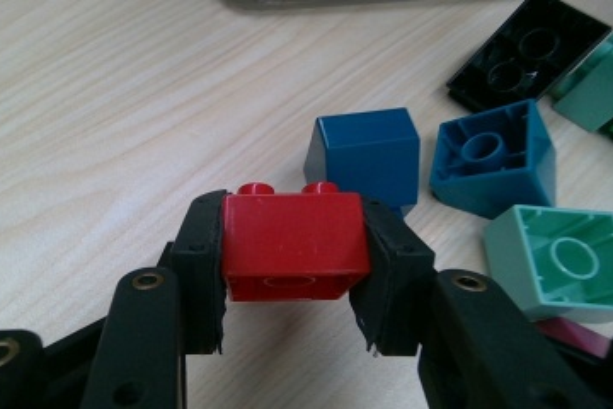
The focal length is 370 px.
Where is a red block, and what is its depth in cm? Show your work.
Location: (295, 258)
Edge pixels: (223, 243), (364, 240)
Span in pixels = √((364 - 223)² + (243 - 240)²) = 141 px
Physical span ≈ 3.2 cm
Distance from the camera = focal length × physical span / span in pixels = 370 × 3.2 / 141 = 8.4 cm
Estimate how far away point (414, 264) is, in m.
0.070
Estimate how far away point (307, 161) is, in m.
0.133
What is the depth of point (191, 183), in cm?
14.7
